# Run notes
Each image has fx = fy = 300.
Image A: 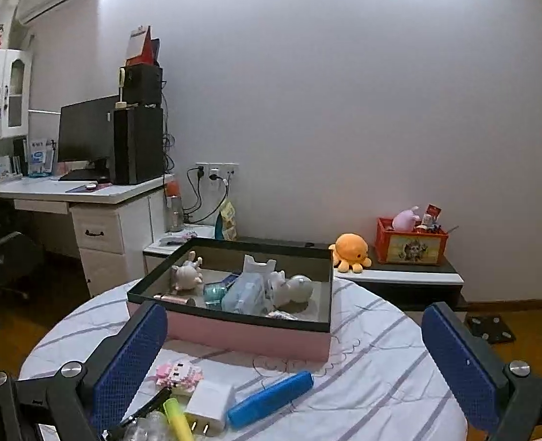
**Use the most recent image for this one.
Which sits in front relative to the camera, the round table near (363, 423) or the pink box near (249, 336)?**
The round table.

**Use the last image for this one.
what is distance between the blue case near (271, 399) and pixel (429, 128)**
143.7 cm.

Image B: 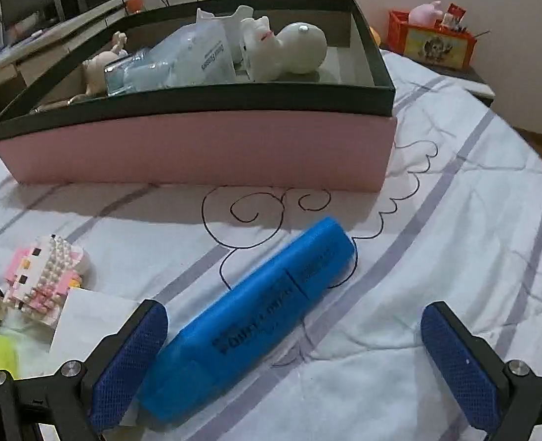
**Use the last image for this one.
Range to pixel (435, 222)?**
13.3 cm.

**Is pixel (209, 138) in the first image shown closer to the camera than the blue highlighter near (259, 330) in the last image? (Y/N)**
N.

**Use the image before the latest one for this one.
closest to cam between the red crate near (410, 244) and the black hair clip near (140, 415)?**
The black hair clip.

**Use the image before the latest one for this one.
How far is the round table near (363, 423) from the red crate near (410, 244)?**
116.3 cm.

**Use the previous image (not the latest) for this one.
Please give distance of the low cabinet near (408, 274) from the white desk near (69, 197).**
153.5 cm.

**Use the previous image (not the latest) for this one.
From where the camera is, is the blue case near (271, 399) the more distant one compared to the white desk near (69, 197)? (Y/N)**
N.

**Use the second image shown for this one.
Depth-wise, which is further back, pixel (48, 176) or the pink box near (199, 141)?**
Pixel (48, 176).

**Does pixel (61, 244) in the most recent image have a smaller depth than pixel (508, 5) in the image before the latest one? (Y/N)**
Y.

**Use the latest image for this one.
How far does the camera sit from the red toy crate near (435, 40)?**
84.8 cm.

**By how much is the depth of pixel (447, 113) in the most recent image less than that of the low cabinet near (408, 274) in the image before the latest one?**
99.8 cm.

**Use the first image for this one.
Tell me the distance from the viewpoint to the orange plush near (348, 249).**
124.9 cm.

